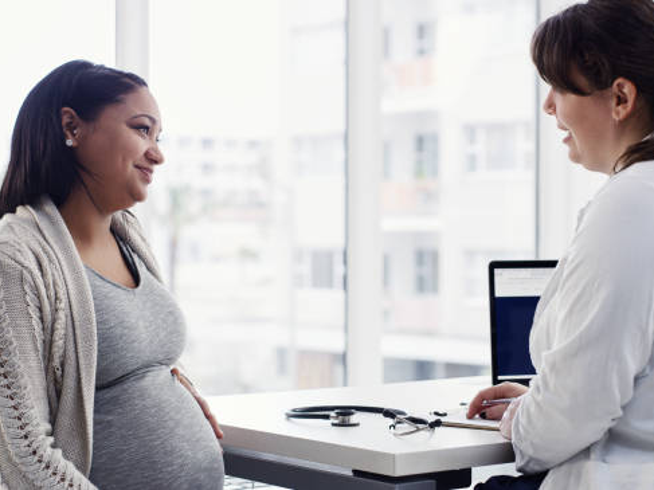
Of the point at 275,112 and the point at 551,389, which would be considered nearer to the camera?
the point at 551,389

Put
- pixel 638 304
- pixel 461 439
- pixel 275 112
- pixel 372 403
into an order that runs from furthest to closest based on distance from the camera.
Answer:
1. pixel 275 112
2. pixel 372 403
3. pixel 461 439
4. pixel 638 304

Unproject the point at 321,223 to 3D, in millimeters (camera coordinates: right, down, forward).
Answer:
(-17, -68, 2992)

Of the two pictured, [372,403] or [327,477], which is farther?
[372,403]

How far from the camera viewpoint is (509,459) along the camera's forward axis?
5.29ft

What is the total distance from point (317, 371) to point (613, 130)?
1.64 metres

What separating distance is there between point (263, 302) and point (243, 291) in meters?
0.08

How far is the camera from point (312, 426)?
177 centimetres

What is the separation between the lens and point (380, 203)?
3007 mm

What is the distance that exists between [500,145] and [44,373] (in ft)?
7.22

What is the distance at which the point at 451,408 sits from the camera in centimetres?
194

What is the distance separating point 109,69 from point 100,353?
556 millimetres

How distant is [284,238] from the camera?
295 centimetres

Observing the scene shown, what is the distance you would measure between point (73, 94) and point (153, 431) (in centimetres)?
63

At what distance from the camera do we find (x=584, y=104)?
5.10 feet

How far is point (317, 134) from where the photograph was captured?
2.99m

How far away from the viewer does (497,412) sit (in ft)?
5.81

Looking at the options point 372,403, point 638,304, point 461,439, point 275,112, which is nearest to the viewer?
point 638,304

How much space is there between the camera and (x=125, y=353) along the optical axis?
1.67 meters

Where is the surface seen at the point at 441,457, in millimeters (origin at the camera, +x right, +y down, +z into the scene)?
(186, 346, 1540)

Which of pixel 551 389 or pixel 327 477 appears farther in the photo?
pixel 327 477

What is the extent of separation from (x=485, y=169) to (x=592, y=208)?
1925 mm

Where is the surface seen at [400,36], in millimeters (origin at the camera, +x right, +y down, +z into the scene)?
(245, -690, 3135)
